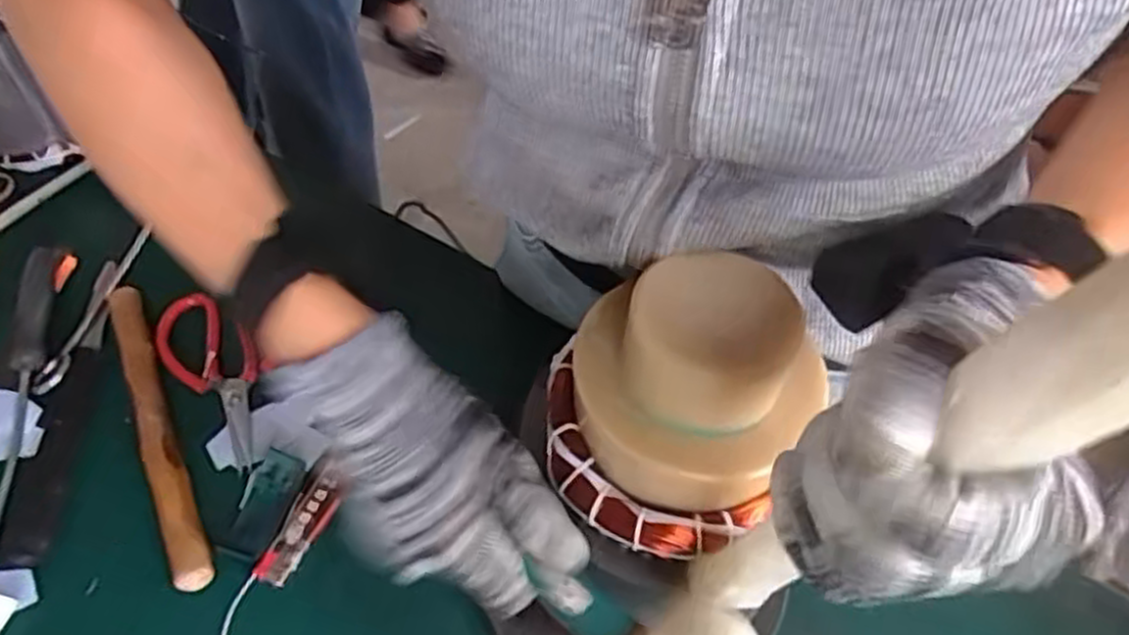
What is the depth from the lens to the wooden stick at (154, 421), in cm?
52.8
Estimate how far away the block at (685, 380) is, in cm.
34.5
